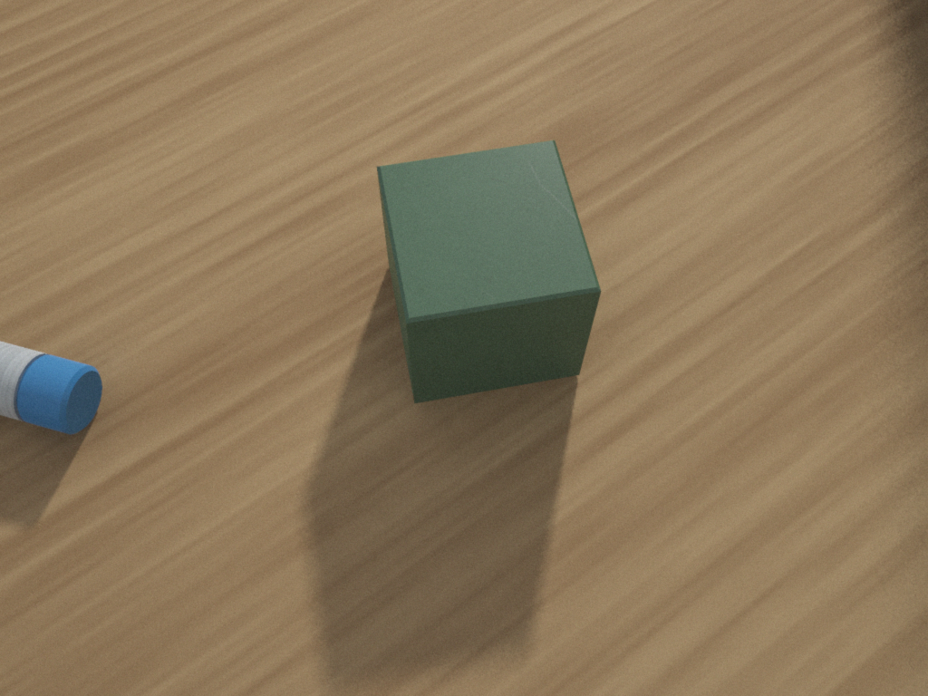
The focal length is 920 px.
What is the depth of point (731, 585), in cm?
20.2
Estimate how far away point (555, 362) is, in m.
0.216
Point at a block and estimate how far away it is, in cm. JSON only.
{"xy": [488, 269], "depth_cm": 19.2}
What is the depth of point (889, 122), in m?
0.264
